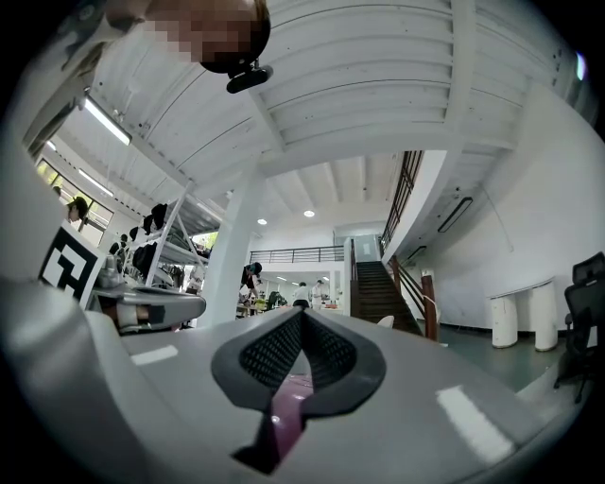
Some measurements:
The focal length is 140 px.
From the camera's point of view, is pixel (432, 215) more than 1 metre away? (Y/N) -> Y
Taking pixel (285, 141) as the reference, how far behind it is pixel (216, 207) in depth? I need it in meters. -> approx. 3.17 metres
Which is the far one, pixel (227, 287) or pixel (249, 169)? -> pixel (249, 169)
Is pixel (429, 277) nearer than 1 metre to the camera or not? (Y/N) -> N
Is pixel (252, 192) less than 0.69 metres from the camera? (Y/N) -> N
